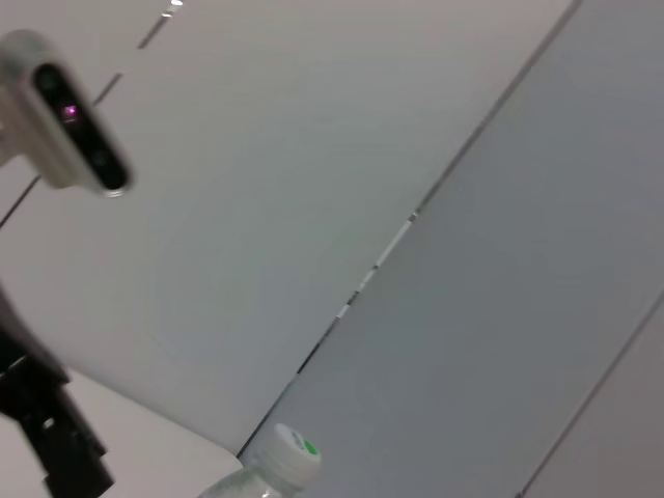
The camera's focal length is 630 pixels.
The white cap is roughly 1.2 in across.
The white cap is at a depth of 12.6 in.
